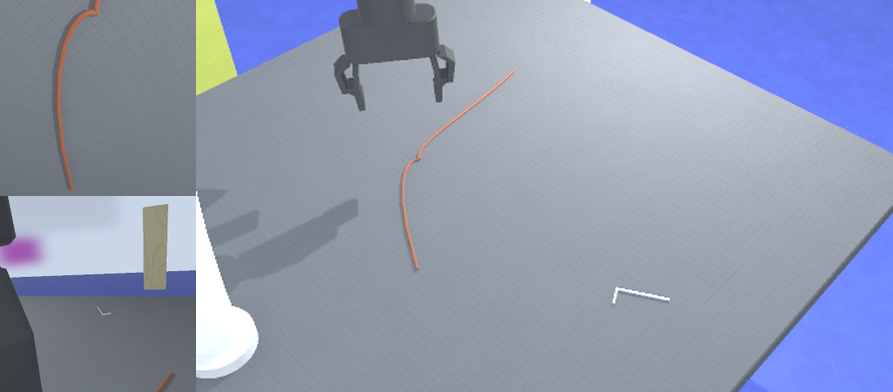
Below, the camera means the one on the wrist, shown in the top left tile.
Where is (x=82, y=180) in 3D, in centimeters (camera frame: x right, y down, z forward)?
(-1.8, 9.3, 31.4)

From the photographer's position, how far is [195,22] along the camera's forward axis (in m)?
0.203

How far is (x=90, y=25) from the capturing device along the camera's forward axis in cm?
19.7

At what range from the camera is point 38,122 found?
252 mm

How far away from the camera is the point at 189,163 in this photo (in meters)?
0.306

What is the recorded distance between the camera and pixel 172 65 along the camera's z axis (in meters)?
0.223

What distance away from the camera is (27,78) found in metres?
0.221

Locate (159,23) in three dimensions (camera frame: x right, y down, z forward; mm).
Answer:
(41, -51, 201)

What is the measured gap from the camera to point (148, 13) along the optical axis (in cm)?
19.5

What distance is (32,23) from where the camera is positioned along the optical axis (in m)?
0.192

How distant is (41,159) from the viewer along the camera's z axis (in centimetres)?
28.5
